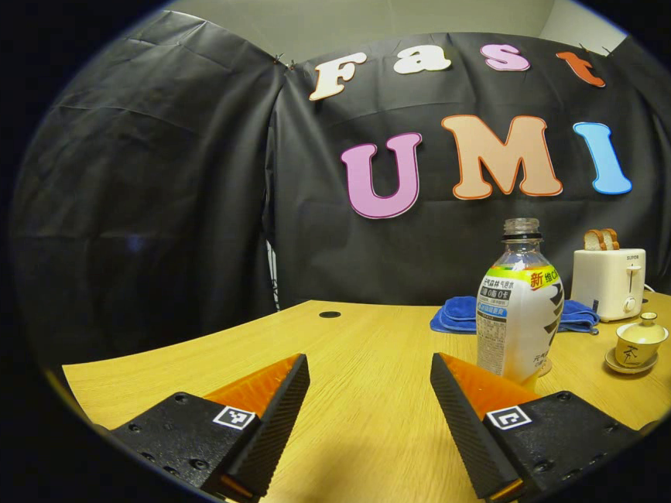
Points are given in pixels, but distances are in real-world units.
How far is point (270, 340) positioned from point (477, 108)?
991mm

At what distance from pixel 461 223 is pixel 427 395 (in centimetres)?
59.4

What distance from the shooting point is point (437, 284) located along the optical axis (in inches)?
27.87

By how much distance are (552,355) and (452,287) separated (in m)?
0.463

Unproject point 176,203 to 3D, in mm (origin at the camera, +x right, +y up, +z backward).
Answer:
(-590, 190, -763)

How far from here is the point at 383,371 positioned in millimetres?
309

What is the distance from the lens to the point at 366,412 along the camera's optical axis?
8.51 inches

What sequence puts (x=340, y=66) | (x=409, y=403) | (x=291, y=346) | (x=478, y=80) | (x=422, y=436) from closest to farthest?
(x=422, y=436)
(x=409, y=403)
(x=291, y=346)
(x=478, y=80)
(x=340, y=66)

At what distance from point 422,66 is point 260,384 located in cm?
120.3

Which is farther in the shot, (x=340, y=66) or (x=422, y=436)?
(x=340, y=66)

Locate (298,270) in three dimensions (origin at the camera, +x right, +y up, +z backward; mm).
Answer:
(-146, -83, -958)

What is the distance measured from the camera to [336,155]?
2.985 feet

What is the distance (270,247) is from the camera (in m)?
1.055

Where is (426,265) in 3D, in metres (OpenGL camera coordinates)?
(0.277, -0.048, -0.726)

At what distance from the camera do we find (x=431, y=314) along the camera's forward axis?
572 mm

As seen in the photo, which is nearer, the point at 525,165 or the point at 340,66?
the point at 525,165

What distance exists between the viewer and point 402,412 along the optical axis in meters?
0.207

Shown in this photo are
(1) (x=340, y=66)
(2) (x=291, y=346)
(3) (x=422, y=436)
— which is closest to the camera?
(3) (x=422, y=436)

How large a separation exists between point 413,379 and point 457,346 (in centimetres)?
13.9

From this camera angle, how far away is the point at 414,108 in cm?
73.4

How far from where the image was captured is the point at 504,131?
574 mm

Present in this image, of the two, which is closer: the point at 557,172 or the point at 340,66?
the point at 557,172

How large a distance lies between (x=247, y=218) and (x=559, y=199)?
1.145 metres
